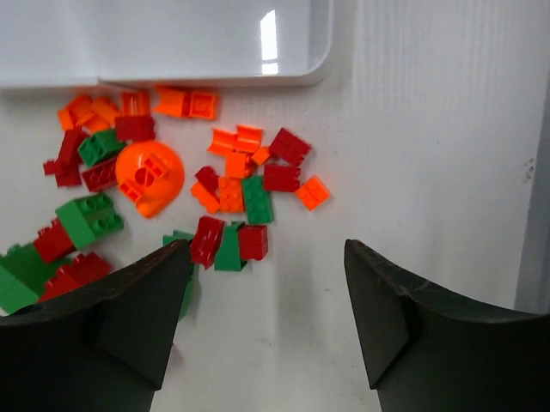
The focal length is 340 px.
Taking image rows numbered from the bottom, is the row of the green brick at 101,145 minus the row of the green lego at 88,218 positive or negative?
Positive
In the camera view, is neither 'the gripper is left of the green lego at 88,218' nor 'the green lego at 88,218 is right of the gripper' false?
No
